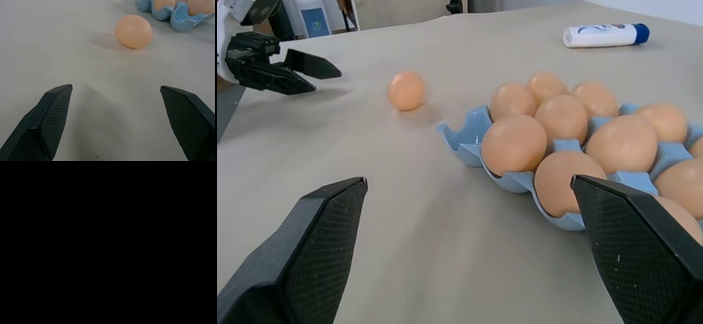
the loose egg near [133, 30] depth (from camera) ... 0.166 meters
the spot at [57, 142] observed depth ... 0.072 meters
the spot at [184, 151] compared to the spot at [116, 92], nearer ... The spot at [184, 151]
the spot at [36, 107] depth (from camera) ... 0.065 meters
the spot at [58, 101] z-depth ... 0.074 meters
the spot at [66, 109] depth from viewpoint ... 0.087 meters
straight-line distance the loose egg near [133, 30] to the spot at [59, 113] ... 0.136 meters
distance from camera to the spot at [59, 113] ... 0.076 meters
